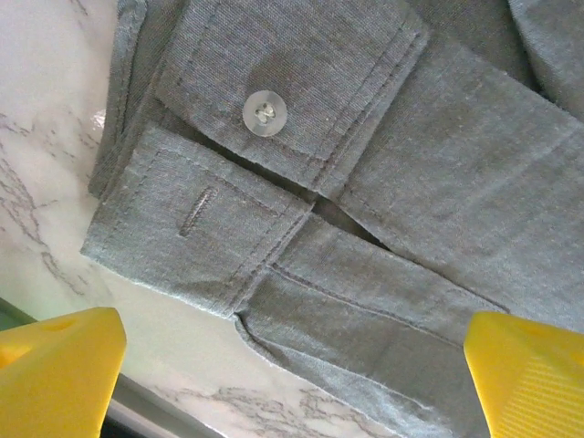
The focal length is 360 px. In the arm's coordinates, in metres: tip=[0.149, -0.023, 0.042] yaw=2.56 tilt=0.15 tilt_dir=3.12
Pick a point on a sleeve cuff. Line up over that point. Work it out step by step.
Sleeve cuff: at (211, 210)
Where the gripper would land: (282, 261)
Error right in the picture ~ -0.023 m
Error up in the picture ~ 0.022 m
Picture right, in the arm's axes = (cos(yaw), sin(yaw)) = (cos(2.56), sin(2.56)) = (-0.836, 0.549)
Picture up, in the arm's axes = (-sin(yaw), cos(yaw)) = (-0.549, -0.836)
Move = error right * picture right + error up * picture up = -0.023 * (-0.836, 0.549) + 0.022 * (-0.549, -0.836) = (0.007, -0.031) m
New position = tip + move = (0.149, -0.023) + (0.007, -0.031) = (0.156, -0.054) m
Length of the move = sqrt(0.007**2 + (-0.031)**2) = 0.032 m
Lined up before the move (within 0.02 m)? 0.032 >= 0.02, so no
